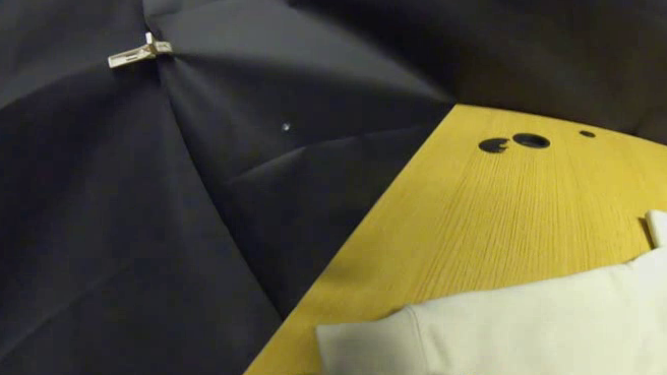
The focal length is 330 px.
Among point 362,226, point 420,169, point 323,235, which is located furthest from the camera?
point 323,235

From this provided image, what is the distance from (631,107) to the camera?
0.355 metres

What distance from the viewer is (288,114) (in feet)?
1.744

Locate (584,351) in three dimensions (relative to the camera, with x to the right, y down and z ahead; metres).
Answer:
(0.152, 0.108, 0.130)

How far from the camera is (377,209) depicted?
303mm

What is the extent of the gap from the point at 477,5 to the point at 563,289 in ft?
1.438

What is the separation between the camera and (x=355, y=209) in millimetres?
597

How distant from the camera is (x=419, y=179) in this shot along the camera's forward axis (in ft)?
1.123

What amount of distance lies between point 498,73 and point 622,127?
0.252 metres

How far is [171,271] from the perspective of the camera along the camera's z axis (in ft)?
1.497

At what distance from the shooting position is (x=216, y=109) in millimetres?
490

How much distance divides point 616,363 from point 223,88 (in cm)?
59.2

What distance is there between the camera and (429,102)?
536 mm

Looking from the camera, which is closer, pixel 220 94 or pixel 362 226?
pixel 362 226

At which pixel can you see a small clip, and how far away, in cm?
[139,53], 38.5 cm

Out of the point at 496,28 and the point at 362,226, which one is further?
the point at 496,28

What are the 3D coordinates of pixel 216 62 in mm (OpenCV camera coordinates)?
(-190, -231, 463)

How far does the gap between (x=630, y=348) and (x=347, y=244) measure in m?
0.238
